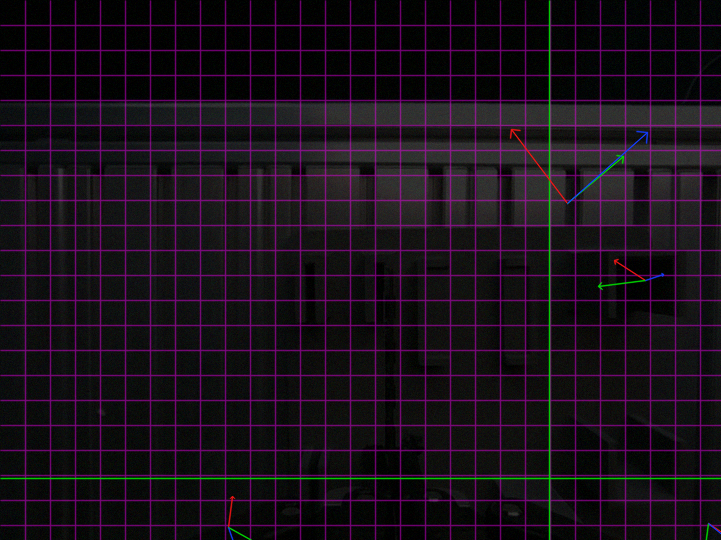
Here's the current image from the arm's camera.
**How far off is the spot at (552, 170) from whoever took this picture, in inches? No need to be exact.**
about 10 inches

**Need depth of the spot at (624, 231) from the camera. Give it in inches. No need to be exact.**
about 10 inches

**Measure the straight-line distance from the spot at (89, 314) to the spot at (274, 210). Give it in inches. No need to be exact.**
about 5 inches

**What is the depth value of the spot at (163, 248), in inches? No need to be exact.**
about 10 inches

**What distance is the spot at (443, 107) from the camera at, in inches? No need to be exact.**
about 10 inches

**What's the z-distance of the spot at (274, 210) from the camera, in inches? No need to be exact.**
about 10 inches

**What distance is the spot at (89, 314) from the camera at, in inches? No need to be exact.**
about 10 inches

